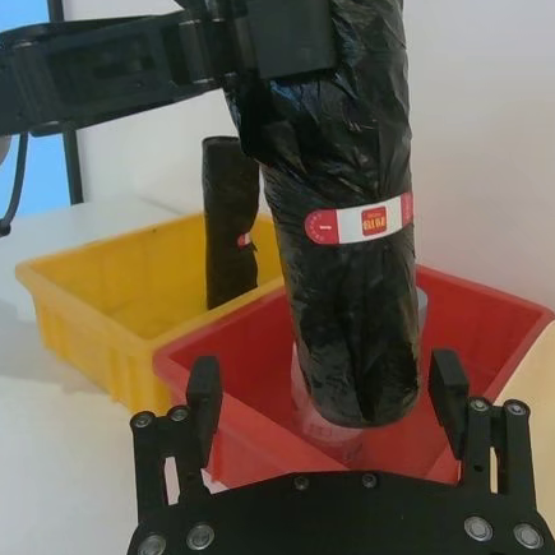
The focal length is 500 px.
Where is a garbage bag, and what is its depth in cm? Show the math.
Position in the image: (231, 186)
Endpoints: (206, 222), (254, 222)
Size in the image = 254 - 206 = 48 px
Physical size ≈ 4.3 cm
Depth = focal length × physical size / size in the image = 500 × 4.3 / 48 = 44.8 cm
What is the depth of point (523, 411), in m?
0.144
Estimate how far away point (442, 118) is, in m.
0.452
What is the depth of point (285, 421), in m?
0.345
